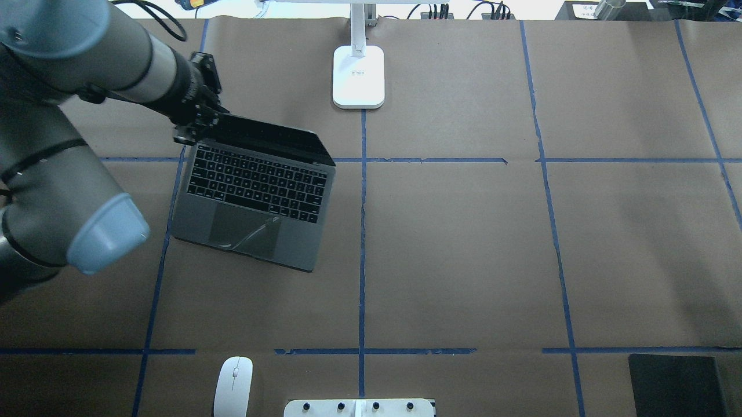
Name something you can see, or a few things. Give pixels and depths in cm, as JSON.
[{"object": "silver metal cylinder", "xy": [606, 10], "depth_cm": 106.9}]
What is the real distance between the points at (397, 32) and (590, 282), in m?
0.73
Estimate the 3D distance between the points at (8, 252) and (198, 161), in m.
0.48
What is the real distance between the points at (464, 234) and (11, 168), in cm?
70.3
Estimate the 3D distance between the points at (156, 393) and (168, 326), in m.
0.12
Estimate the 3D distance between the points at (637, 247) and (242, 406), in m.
0.82
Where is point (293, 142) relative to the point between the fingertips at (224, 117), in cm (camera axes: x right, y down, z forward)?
7.1, 0.7, 18.9
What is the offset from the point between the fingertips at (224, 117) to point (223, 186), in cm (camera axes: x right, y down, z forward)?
-7.0, 9.8, 18.7
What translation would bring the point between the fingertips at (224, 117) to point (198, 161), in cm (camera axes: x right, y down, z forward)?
-12.4, 4.7, 19.5
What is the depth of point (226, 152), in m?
0.82
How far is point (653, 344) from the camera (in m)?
0.77
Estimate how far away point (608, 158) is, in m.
0.90
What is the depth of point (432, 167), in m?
0.90
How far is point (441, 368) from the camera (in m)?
0.75
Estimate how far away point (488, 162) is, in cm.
89.7
